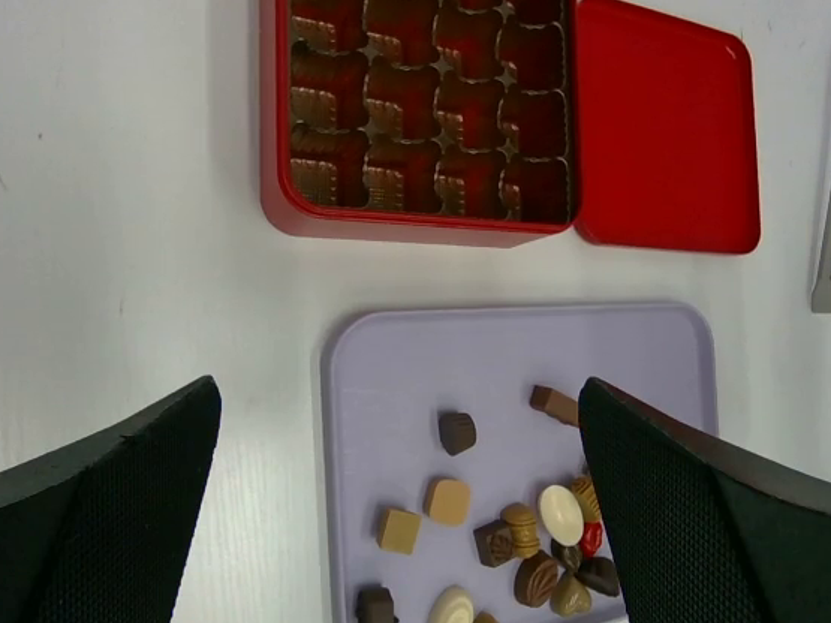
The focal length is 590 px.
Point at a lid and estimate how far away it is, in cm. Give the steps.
Location: (665, 126)
Opposite edges: (666, 250), (670, 16)
Span in the image = √((670 − 666)² + (250 − 16)²) = 234 px
Physical span ≈ 18.9 cm
Distance = focal length × physical span ÷ span in the image = 590 × 18.9 ÷ 234 = 47.7 cm
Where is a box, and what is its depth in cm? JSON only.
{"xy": [411, 228], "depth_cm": 32.4}
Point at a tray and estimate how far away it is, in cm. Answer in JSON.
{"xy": [530, 351], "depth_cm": 39.9}
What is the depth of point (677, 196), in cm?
46.1
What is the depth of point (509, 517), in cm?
37.8
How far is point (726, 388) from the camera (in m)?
0.47
